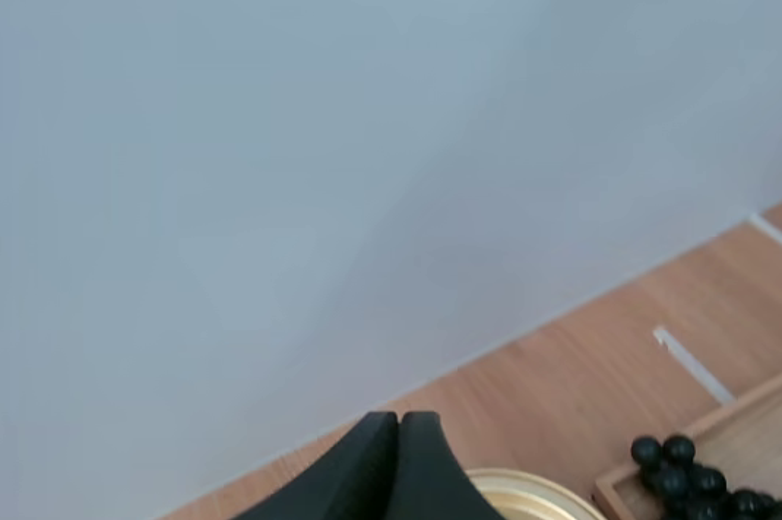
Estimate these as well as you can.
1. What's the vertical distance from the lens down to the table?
401 mm.
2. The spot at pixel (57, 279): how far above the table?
228 mm.
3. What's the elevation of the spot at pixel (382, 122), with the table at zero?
241 mm.
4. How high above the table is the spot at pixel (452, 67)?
256 mm.
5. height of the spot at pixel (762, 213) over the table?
0 mm.
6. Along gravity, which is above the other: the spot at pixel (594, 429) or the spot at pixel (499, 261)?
The spot at pixel (499, 261).
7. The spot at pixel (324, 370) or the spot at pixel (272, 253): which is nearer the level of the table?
The spot at pixel (324, 370).
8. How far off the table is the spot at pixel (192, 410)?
95 mm.
